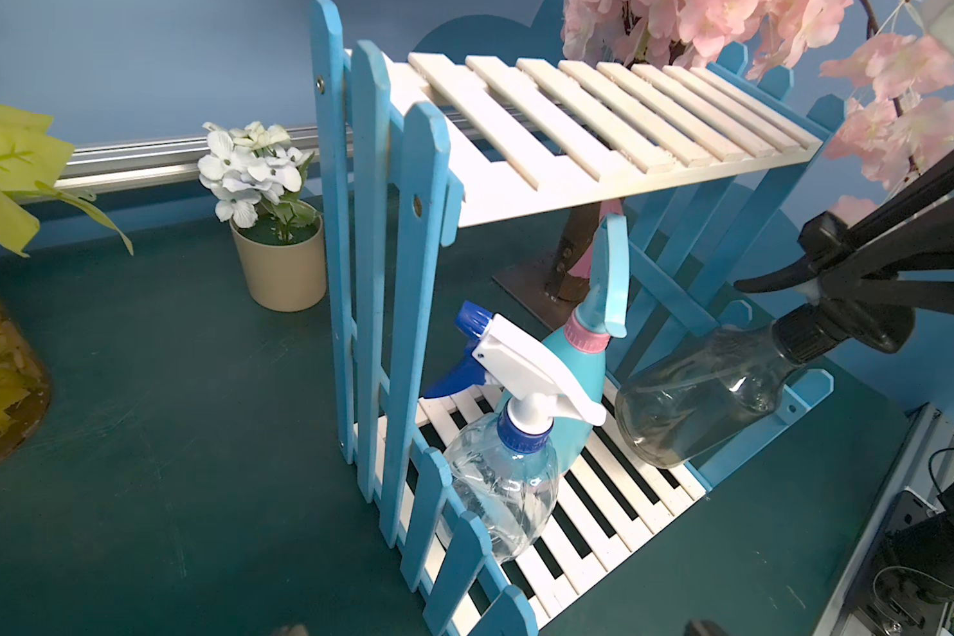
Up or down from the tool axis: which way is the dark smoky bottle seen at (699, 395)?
It's down in the gripper's frame.

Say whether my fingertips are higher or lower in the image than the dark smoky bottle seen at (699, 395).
In the image, the fingertips appear lower than the dark smoky bottle seen at (699, 395).

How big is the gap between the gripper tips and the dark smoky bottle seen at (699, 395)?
Around 10.7 inches, I'd say.

